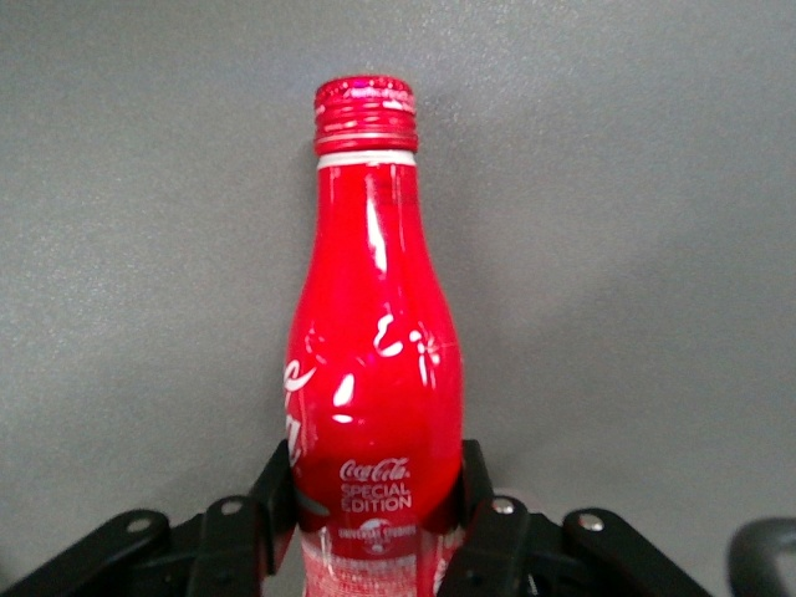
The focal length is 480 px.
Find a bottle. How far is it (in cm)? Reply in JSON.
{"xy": [374, 360], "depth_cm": 11.6}
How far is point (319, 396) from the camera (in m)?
0.12
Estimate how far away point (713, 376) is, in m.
0.17
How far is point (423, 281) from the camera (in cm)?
12.5
